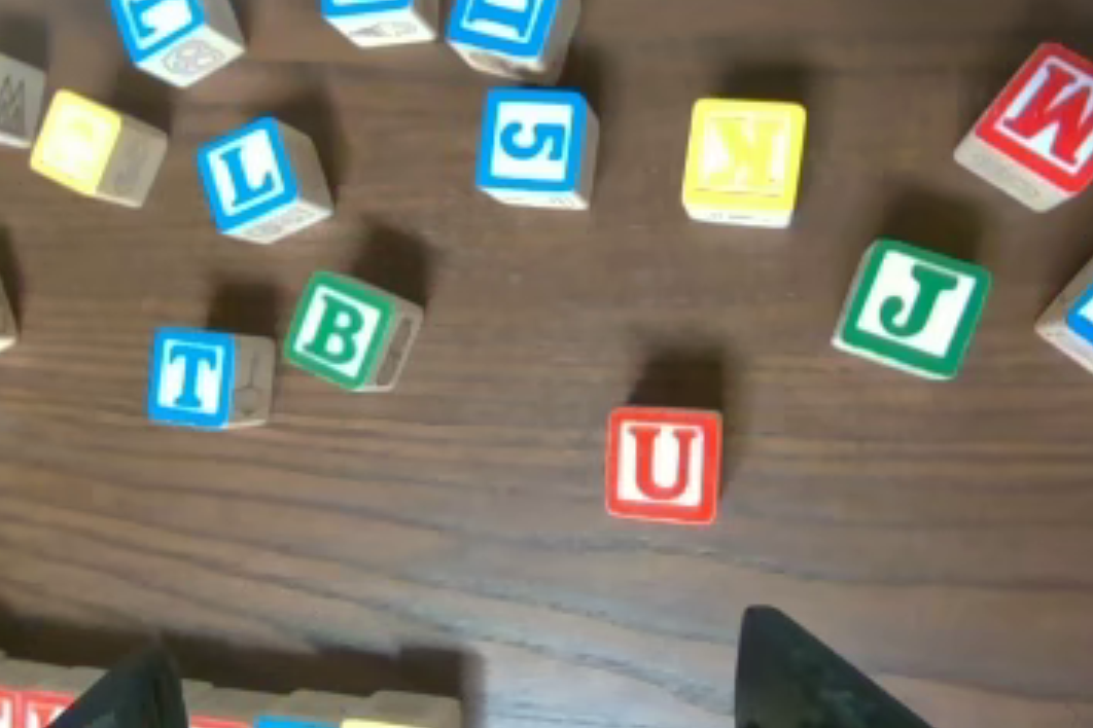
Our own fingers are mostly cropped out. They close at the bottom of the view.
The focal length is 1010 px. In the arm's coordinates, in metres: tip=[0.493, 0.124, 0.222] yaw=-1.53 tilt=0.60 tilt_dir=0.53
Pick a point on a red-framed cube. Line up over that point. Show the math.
Red-framed cube: at (662, 458)
Where the gripper would land: (648, 526)
Error right in the picture ≈ 0.005 m
Error up in the picture ≈ 0.019 m
Picture right, in the arm's axes = (cos(yaw), sin(yaw)) = (cos(-1.53), sin(-1.53)) = (0.041, -0.999)
Picture up, in the arm's axes = (-sin(yaw), cos(yaw)) = (0.999, 0.041)
Move = error right * picture right + error up * picture up = 0.005 * (0.041, -0.999) + 0.019 * (0.999, 0.041) = (0.019, -0.004) m
Target = tip + move = (0.493, 0.124) + (0.019, -0.004) = (0.512, 0.120) m
Length of the move = sqrt(0.019^2 + (-0.004)^2) = 0.019 m
Lined up before the move (within 0.02 m)? 0.019 < 0.02, so yes
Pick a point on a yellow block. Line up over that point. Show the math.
Yellow block: at (742, 155)
Where the gripper would land: (648, 526)
Error right in the picture ≈ 0.028 m
Error up in the picture ≈ 0.102 m
Picture right, in the arm's axes = (cos(yaw), sin(yaw)) = (cos(-1.53), sin(-1.53)) = (0.041, -0.999)
Picture up, in the arm's axes = (-sin(yaw), cos(yaw)) = (0.999, 0.041)
Move = error right * picture right + error up * picture up = 0.028 * (0.041, -0.999) + 0.102 * (0.999, 0.041) = (0.103, -0.024) m
Target = tip + move = (0.493, 0.124) + (0.103, -0.024) = (0.596, 0.100) m
Length of the move = sqrt(0.103^2 + (-0.024)^2) = 0.106 m
Lined up before the move (within 0.02 m)? 0.106 >= 0.02, so no
